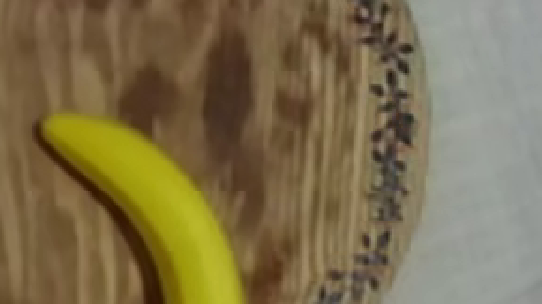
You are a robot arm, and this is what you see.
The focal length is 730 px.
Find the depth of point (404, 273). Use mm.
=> Approx. 387 millimeters.
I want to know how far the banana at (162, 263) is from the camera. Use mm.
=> Approx. 331 millimeters.
